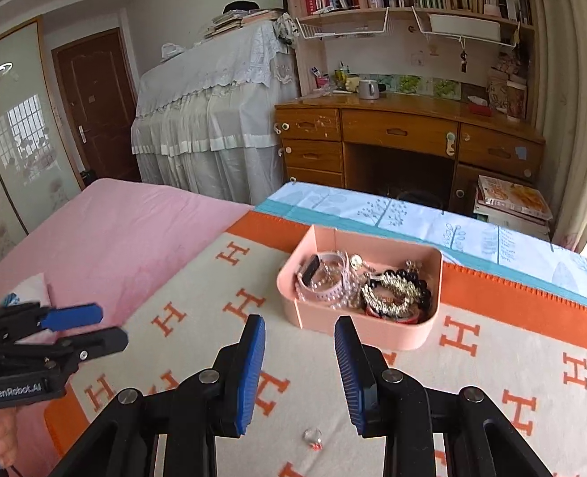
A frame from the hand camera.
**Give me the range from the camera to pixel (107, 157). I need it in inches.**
~102.9 inches

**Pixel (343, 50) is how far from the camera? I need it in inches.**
~52.5 inches

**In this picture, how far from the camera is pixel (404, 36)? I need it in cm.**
~111.1 centimetres

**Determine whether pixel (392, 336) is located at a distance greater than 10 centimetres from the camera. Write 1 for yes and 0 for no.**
1

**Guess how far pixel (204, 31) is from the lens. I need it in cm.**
~145.6 centimetres

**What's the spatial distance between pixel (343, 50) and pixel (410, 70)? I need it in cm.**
~40.9 centimetres

